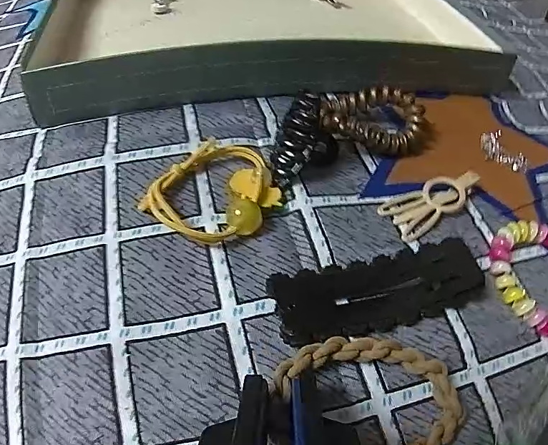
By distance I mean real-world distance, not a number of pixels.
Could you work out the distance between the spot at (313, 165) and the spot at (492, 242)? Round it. 9 cm
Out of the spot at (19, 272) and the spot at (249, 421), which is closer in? The spot at (249, 421)
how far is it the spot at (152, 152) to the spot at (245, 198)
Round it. 6 cm
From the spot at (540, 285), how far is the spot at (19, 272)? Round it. 21 cm
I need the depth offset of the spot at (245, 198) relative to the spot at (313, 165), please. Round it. -3 cm
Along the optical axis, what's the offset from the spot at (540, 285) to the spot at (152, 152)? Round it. 3 cm
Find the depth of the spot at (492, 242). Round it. 17 cm
